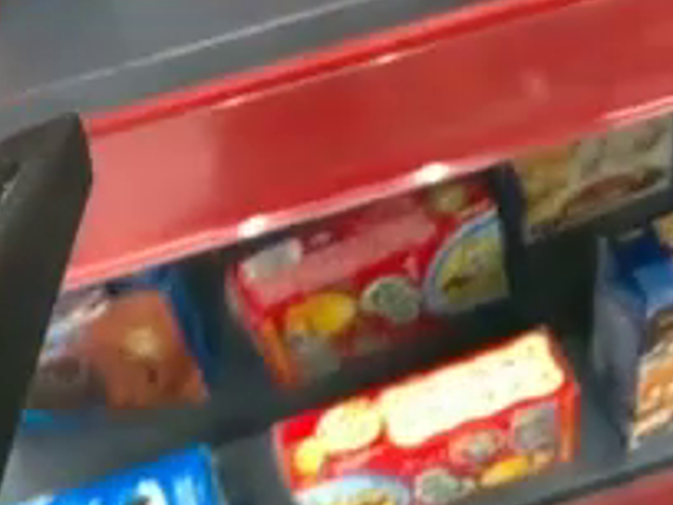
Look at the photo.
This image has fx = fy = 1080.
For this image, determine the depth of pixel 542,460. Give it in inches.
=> The estimated depth of pixel 542,460 from the camera is 22.7in.
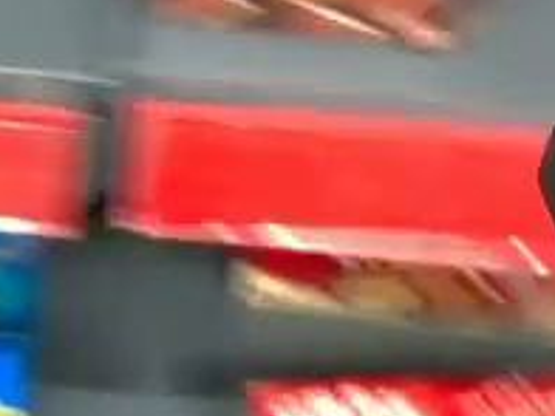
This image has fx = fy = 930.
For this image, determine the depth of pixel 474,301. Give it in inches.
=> The estimated depth of pixel 474,301 from the camera is 26.8in.
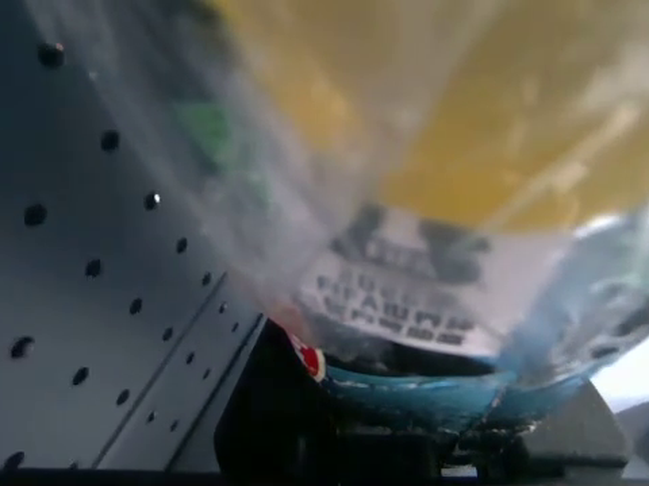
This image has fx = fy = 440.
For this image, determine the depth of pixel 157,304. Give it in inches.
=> The estimated depth of pixel 157,304 from the camera is 6.0in.
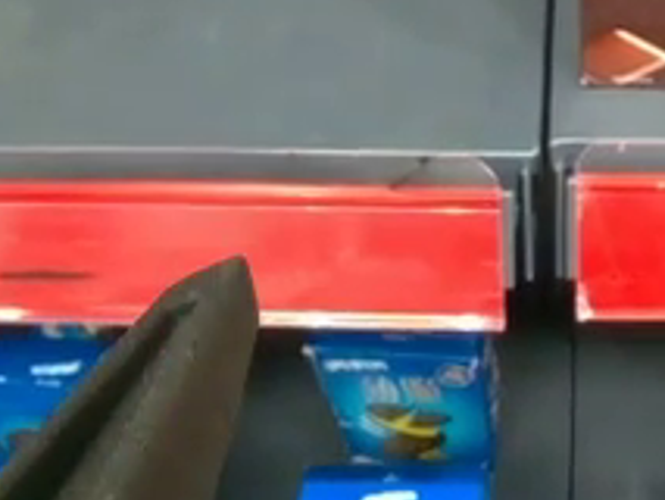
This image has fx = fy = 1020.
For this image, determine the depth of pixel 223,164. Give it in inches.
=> The estimated depth of pixel 223,164 from the camera is 11.5in.
